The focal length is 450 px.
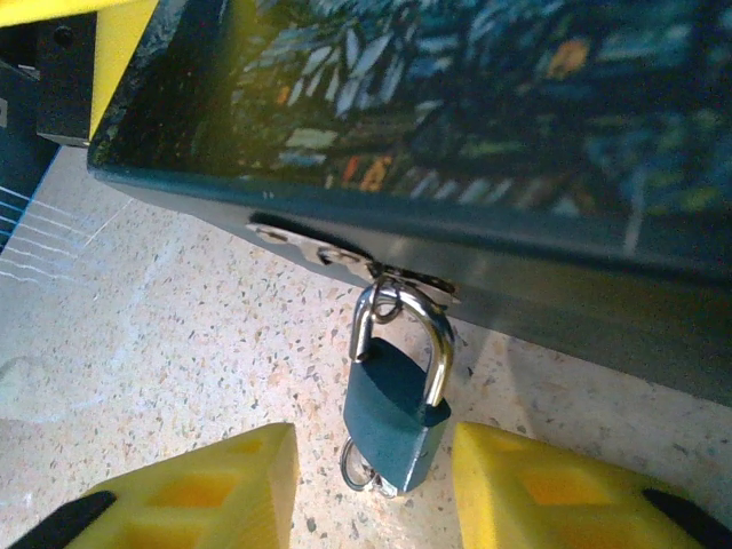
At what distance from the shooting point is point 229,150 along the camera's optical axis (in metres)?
0.07

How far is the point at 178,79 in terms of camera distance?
86mm

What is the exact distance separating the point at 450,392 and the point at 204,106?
83 mm

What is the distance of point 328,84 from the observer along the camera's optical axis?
5.6 cm

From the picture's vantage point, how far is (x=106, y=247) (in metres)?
0.30

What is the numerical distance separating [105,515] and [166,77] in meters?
0.08

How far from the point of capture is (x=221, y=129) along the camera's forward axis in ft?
0.23

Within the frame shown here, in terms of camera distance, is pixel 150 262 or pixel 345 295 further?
pixel 150 262

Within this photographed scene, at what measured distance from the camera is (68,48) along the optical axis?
5.61 inches

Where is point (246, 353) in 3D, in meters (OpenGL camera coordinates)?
(-0.045, -0.028, -0.167)

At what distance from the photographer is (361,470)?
0.390 ft

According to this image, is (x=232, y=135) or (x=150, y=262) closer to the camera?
(x=232, y=135)

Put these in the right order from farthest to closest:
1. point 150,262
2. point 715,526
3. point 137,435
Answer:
point 150,262, point 137,435, point 715,526

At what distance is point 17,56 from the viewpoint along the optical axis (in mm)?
140

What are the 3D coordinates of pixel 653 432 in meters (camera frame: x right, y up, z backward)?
(0.053, -0.029, -0.083)

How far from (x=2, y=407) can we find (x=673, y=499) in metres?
0.42

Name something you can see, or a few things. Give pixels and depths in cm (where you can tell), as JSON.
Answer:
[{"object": "key", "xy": [368, 475]}, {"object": "padlock", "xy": [395, 412], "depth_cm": 8.8}, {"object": "metal hasp", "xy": [343, 254]}]
